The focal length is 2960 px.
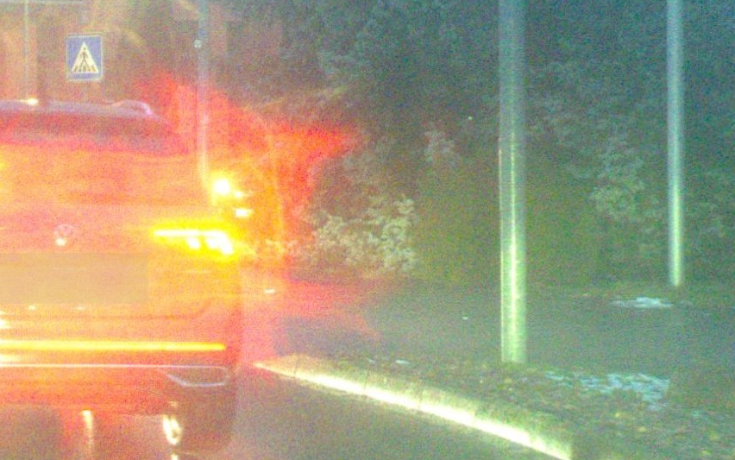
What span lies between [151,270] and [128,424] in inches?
25.8

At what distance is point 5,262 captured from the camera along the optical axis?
12.5m

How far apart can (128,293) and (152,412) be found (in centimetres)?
51

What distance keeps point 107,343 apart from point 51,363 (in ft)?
0.86

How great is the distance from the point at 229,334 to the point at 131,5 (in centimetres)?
3749

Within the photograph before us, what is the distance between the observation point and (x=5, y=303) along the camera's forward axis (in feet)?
41.1

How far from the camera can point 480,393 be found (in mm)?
16362

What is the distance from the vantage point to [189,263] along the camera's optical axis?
12681 mm

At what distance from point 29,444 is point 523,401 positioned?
3938mm

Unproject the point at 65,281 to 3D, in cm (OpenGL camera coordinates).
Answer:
(-128, -22, -1260)

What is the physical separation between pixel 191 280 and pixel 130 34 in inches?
1473

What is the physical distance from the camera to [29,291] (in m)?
12.5

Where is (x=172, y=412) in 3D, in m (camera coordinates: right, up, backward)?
(-0.83, -0.77, -12.65)

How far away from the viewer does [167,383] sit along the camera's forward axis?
1259 centimetres

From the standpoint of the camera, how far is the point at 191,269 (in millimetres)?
12645

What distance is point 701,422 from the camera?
15.1m

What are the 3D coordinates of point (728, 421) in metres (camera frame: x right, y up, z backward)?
(1.88, -0.99, -15.34)

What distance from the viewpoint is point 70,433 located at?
12534 mm
